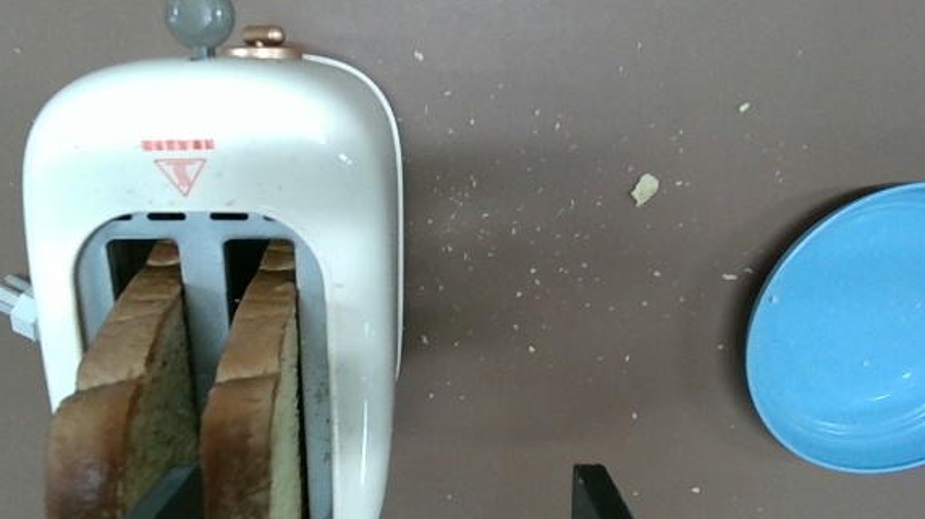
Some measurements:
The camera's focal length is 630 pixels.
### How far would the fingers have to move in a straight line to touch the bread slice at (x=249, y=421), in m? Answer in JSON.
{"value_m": 0.041}

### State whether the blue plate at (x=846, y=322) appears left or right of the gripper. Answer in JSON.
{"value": "right"}

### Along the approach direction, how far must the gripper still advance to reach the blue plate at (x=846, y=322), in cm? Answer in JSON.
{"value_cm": 24.1}

